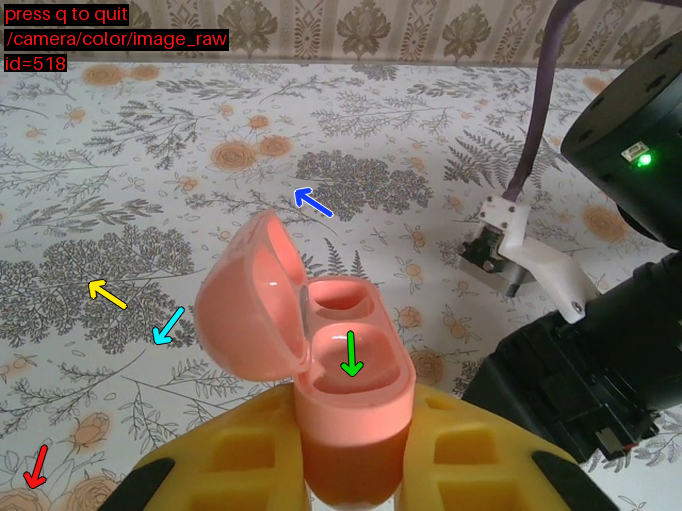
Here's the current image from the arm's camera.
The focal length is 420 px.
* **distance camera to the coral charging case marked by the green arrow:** 8 cm
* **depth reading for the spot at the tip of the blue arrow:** 38 cm
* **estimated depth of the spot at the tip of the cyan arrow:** 28 cm
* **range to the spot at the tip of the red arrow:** 23 cm
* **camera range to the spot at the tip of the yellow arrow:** 30 cm
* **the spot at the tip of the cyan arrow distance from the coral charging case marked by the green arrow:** 25 cm
